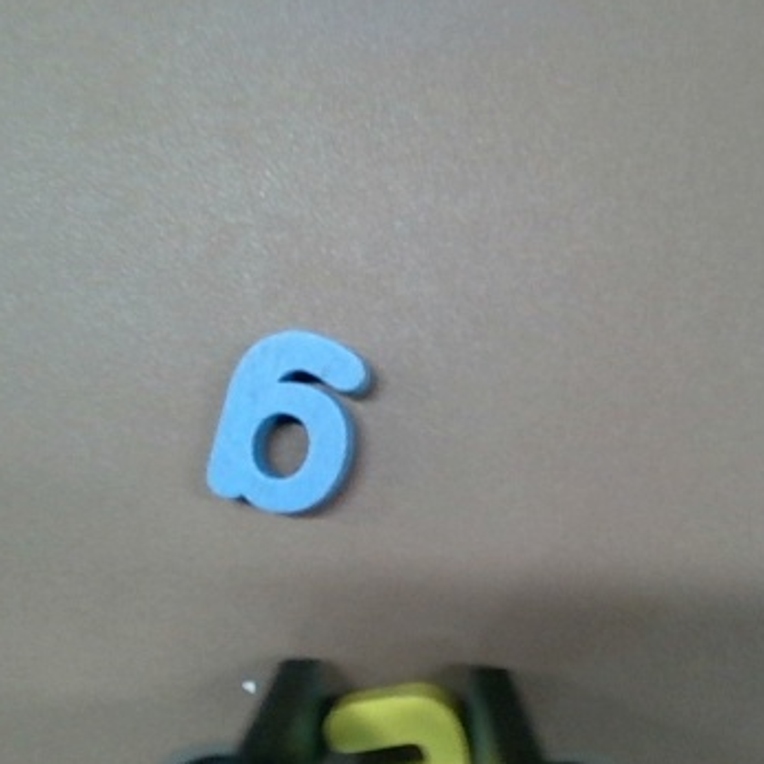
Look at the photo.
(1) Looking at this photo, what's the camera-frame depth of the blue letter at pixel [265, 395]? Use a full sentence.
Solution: The blue letter at pixel [265, 395] lies at roughly 0.154 m from the camera.
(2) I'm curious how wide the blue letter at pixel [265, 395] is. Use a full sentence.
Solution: The physical width of the blue letter at pixel [265, 395] comes out to 0.024 m.
